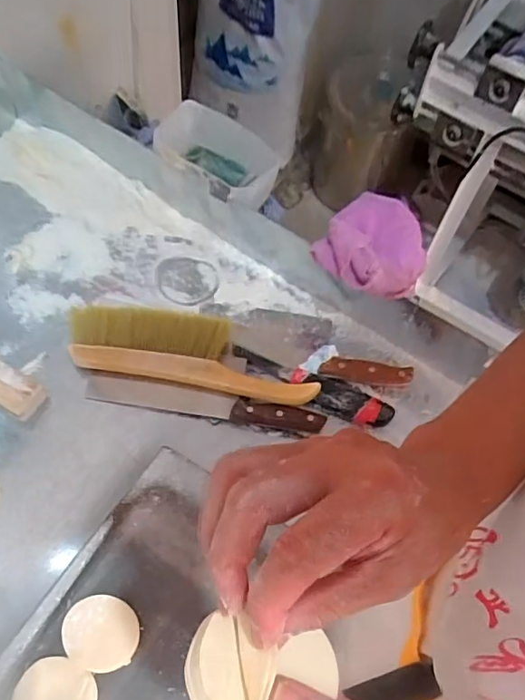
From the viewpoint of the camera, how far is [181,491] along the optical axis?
64.5 cm

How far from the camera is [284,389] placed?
0.73 m

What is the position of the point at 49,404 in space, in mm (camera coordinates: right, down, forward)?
(-299, 86, 719)

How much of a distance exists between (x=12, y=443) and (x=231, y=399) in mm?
305

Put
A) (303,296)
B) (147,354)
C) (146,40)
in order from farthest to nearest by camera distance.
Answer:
(146,40) > (303,296) > (147,354)

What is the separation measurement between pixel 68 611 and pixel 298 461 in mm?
457

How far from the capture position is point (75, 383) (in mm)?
735

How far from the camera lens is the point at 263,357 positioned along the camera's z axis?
30.83 inches

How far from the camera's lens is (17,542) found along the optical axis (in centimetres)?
60.6

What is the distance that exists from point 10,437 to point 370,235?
548 millimetres

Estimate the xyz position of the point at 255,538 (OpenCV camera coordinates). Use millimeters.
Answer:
(-4, 82, 213)

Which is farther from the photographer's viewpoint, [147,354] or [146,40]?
[146,40]

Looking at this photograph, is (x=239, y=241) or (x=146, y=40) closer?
(x=239, y=241)

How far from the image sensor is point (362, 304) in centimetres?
87.0

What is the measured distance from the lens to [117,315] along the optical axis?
0.76 metres

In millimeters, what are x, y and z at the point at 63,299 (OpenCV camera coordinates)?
(-302, -55, 823)

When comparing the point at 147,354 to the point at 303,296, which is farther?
the point at 303,296

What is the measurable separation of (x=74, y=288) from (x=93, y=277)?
0.113 feet

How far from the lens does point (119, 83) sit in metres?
1.29

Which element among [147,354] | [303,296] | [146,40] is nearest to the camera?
[147,354]

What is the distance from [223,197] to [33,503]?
492 mm

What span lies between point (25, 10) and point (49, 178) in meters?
0.33

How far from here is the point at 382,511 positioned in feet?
0.69
